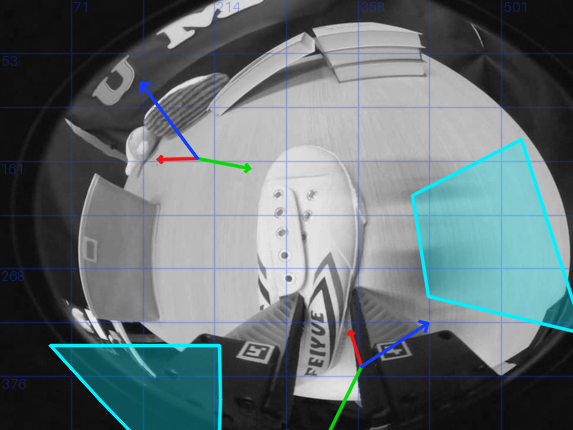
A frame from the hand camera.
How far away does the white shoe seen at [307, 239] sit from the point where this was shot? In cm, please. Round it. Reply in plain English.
The picture puts the white shoe seen at [307, 239] at a depth of 14cm.
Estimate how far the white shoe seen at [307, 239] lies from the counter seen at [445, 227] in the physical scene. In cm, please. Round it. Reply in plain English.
The vector from the counter seen at [445, 227] to the white shoe seen at [307, 239] has a length of 12cm.
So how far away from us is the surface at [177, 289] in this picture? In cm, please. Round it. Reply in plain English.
The distance between the lens and the surface at [177, 289] is 24cm.
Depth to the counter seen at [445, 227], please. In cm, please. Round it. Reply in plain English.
From the look of it, the counter seen at [445, 227] is 12cm from the camera.
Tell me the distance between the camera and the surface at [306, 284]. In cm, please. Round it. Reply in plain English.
The depth of the surface at [306, 284] is 13cm.
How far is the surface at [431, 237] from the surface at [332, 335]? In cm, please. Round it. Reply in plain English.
A string stretched from the surface at [431, 237] to the surface at [332, 335] would measure 12cm.
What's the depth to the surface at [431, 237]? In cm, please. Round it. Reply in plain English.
The distance from the camera to the surface at [431, 237] is 12cm.
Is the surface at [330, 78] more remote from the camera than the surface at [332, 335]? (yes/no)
yes
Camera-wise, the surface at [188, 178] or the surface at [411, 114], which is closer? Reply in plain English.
Of the two, the surface at [188, 178] and the surface at [411, 114], the one nearest the camera is the surface at [411, 114].
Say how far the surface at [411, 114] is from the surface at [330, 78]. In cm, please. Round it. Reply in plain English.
A straight line from the surface at [411, 114] to the surface at [330, 78] would be 20cm long.
